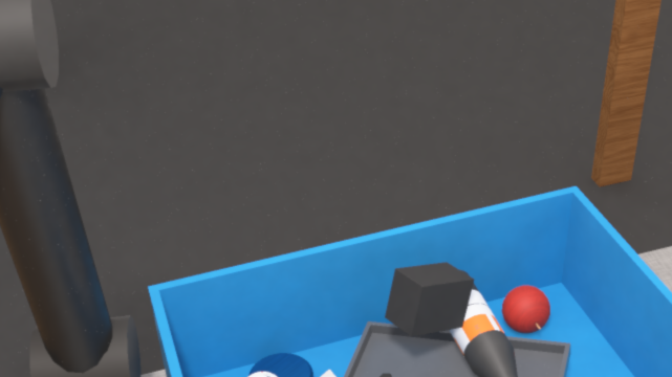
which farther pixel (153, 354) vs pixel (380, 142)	pixel (380, 142)
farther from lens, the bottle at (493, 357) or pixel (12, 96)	the bottle at (493, 357)
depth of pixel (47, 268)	99.9 cm
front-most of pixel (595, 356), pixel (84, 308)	pixel (84, 308)
